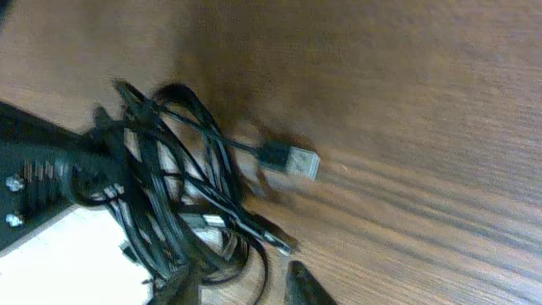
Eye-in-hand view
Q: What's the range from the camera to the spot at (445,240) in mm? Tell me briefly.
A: Approximately 149 mm.
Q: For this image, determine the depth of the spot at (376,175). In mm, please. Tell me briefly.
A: Roughly 159 mm from the viewpoint.
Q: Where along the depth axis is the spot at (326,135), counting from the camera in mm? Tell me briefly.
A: 168 mm from the camera.
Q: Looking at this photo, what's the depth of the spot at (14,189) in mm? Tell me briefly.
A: I'd say 144 mm.
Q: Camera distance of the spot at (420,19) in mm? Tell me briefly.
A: Maybe 145 mm.
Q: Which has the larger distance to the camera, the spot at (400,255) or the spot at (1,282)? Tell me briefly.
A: The spot at (1,282) is deeper.
